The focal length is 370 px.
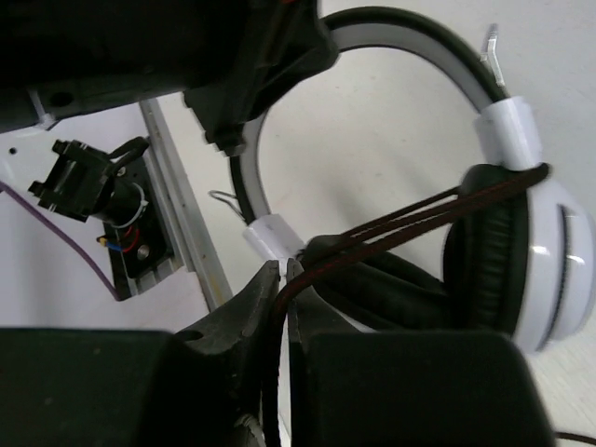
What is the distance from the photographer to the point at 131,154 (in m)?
0.474

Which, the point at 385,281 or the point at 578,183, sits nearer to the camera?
the point at 385,281

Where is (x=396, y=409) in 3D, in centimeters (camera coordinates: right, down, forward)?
(0.9, 1.6, 3.2)

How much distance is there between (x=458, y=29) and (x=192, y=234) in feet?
1.286

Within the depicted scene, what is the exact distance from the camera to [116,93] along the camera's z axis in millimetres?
116

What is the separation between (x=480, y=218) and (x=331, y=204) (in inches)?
9.23

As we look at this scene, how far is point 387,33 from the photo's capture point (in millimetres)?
193

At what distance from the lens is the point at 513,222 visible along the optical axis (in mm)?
157

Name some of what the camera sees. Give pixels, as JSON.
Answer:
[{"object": "cord", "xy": [410, 217]}]

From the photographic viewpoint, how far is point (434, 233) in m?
0.340

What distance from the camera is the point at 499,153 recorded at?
177 millimetres

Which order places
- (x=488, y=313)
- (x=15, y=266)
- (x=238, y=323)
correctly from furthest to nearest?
(x=15, y=266)
(x=488, y=313)
(x=238, y=323)

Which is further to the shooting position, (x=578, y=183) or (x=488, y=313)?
(x=578, y=183)

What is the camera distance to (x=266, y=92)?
0.184m

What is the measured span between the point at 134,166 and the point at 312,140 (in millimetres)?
279

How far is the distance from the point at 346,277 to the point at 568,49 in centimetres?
34.4

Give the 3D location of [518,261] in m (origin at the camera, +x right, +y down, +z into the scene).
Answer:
(0.093, 0.014, 0.153)

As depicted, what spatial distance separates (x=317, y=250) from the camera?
0.200 m
